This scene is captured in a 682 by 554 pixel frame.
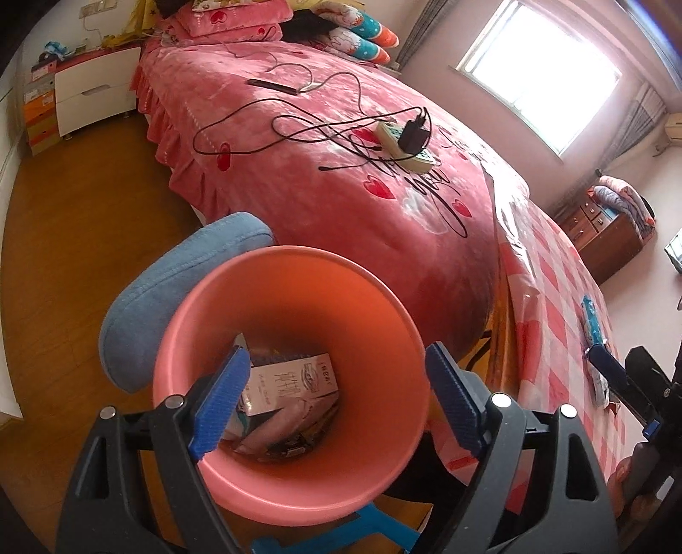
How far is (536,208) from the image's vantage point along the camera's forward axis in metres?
0.514

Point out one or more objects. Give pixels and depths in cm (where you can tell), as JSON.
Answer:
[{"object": "pink bin", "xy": [384, 307], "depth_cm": 24.7}, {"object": "power strip", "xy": [388, 141], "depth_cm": 52.8}, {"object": "white printed packet", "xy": [294, 379], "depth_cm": 28.5}, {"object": "blue padded stool", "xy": [171, 290], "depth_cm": 19.7}, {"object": "white nightstand", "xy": [94, 98]}, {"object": "wooden dresser", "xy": [605, 239]}]

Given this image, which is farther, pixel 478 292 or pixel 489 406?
pixel 478 292

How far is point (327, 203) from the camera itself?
1.160ft

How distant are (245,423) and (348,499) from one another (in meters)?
0.148

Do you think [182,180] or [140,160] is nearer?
[182,180]

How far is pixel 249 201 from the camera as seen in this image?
1.370 ft

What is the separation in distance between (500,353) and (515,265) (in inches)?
4.15

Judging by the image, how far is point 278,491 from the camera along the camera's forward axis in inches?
5.44

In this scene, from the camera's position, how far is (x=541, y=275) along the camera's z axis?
27.7 cm

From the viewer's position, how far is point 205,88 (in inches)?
18.50

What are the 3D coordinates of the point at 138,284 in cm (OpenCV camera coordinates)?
(-17.1, 0.5, 17.7)

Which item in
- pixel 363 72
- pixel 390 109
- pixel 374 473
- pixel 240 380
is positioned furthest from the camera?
pixel 363 72

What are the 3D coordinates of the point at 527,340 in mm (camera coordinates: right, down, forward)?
(150, 49, 162)

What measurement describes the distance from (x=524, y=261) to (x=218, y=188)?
0.534m

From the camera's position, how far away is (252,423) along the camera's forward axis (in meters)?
0.240

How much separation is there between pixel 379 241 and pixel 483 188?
1.734 ft

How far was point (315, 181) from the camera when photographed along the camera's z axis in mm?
361
